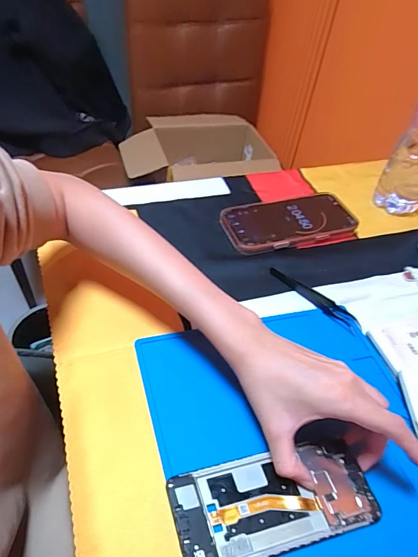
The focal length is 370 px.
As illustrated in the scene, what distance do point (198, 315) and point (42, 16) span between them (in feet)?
3.907

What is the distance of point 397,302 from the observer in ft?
1.386

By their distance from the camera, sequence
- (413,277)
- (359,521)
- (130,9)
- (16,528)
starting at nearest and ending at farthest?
(359,521) < (16,528) < (413,277) < (130,9)

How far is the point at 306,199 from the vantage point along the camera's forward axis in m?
0.544

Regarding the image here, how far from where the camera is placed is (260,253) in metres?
0.465

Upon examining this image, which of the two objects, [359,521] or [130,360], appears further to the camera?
[130,360]

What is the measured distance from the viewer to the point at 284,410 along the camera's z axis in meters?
0.257

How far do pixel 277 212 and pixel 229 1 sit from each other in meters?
0.904

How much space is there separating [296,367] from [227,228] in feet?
0.836

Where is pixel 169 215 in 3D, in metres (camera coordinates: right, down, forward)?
(-0.055, -0.066, 0.518)

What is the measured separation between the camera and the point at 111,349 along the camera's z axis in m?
0.343

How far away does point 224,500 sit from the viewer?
0.789 feet

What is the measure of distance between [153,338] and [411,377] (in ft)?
0.793

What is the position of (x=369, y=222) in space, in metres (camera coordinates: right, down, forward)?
(0.224, -0.060, 0.570)

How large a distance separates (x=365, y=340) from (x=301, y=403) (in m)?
0.152

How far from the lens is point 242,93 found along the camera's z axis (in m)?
1.396

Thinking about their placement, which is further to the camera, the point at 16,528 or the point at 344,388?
the point at 16,528

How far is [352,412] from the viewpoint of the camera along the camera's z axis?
23.8 centimetres

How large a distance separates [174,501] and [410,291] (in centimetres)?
35.4

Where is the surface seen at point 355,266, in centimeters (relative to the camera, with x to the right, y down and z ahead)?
(17.1, 0.0, 46.3)

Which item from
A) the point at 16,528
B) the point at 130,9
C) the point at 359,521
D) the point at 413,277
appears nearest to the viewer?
the point at 359,521

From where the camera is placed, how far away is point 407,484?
267 millimetres

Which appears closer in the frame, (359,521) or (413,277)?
(359,521)
